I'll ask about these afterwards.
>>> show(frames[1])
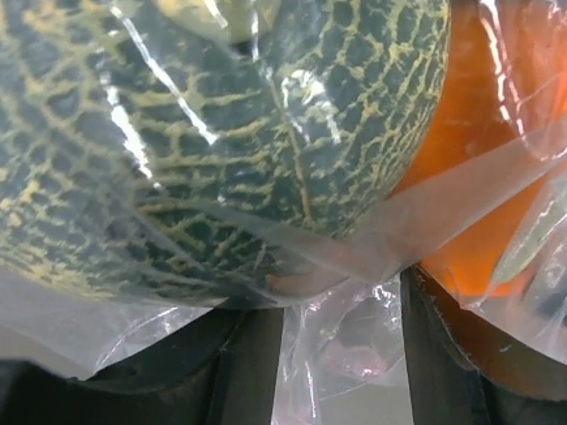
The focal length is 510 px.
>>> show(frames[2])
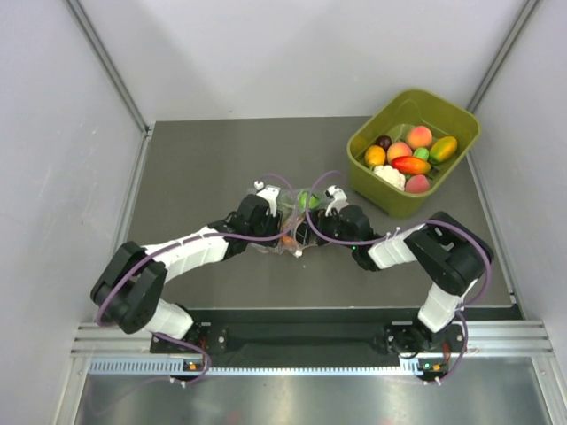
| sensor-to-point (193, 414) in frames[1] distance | 6.8 cm |
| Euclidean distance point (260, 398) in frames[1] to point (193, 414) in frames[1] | 4.9 cm |
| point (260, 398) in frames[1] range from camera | 11.4 cm |
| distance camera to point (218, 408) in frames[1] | 8.0 cm |
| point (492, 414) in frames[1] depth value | 5.7 cm |
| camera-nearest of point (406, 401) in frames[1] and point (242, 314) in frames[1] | Point (242, 314) in frames[1] |
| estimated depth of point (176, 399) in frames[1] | 6.3 cm |
